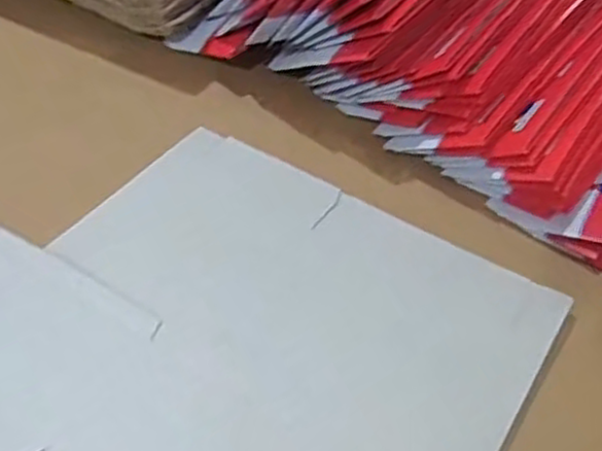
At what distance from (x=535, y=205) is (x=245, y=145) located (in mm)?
259

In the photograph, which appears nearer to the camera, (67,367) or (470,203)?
(67,367)

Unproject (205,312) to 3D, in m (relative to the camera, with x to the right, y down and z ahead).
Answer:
(-0.066, 0.061, 0.553)

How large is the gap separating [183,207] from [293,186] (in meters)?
0.09

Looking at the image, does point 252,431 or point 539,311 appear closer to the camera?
point 252,431

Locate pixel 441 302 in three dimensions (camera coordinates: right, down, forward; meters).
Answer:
(0.104, 0.056, 0.556)

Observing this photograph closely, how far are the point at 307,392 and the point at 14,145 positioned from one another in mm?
355

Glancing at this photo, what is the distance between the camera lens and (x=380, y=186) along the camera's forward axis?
26.05 inches

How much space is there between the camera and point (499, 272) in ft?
1.92

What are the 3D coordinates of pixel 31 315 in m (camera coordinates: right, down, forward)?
(-0.183, 0.061, 0.555)

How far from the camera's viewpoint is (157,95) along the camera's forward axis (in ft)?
2.41

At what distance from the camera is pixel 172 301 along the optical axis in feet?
1.84

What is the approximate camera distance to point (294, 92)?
0.73 metres

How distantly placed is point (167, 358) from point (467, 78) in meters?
0.33

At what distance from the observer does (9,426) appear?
0.50m

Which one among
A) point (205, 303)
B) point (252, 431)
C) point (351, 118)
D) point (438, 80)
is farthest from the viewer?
point (351, 118)

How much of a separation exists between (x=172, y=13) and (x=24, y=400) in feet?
1.24

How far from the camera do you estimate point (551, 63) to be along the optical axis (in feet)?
2.18

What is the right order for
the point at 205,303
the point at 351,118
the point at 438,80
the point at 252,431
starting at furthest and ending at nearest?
the point at 351,118, the point at 438,80, the point at 205,303, the point at 252,431

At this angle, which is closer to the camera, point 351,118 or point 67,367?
point 67,367

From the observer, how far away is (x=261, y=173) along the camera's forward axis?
0.66 m

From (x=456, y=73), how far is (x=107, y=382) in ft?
1.17

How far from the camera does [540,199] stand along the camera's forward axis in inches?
24.05
